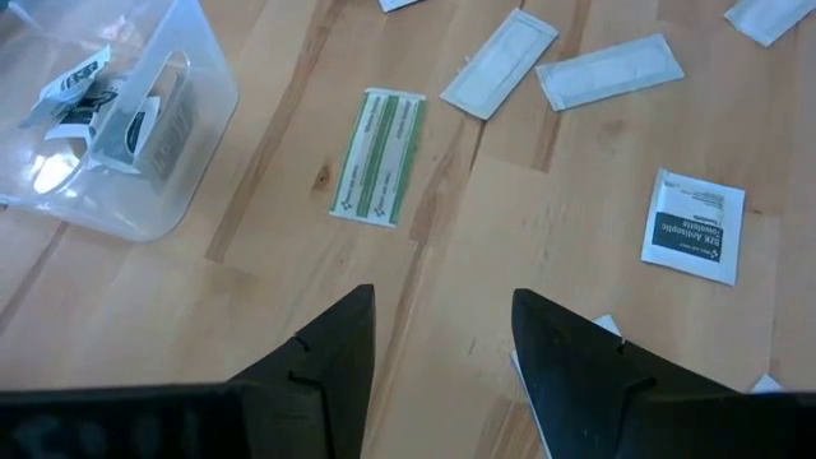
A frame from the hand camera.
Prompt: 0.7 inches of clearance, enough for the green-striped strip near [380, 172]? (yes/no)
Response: No

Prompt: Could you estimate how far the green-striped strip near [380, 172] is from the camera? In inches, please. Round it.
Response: 10 inches

